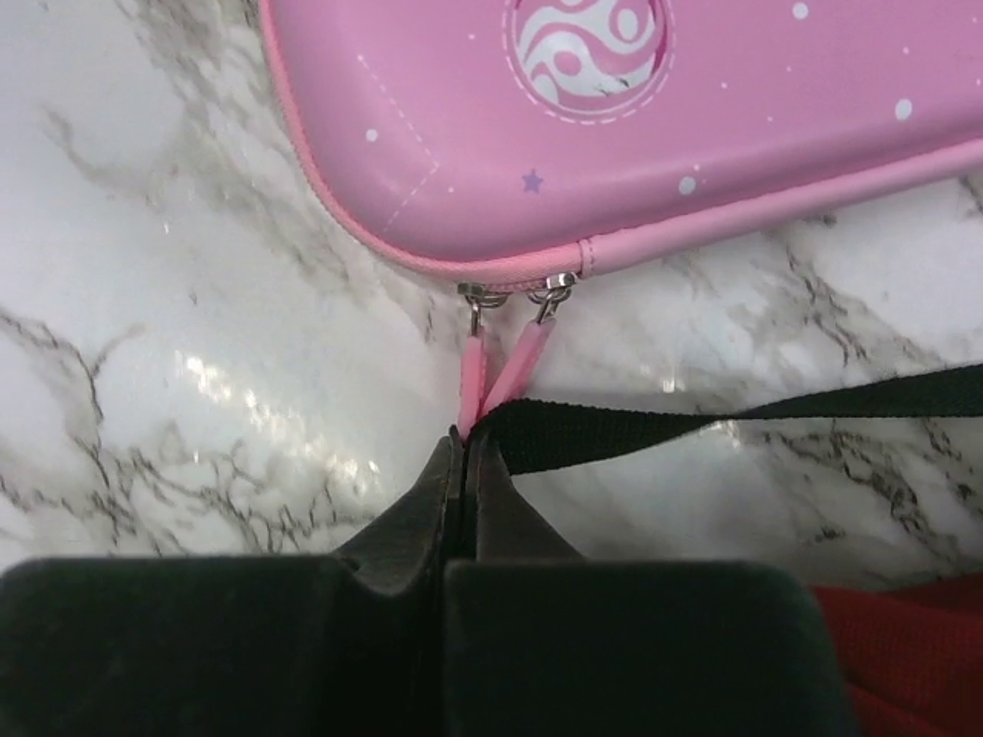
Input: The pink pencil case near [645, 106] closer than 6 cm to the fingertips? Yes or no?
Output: no
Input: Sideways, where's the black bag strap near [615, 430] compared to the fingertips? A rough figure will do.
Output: right 4 cm
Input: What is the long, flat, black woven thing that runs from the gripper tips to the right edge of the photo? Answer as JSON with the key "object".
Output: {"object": "strap"}
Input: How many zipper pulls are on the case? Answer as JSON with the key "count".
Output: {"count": 2}
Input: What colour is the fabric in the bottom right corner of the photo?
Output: Red
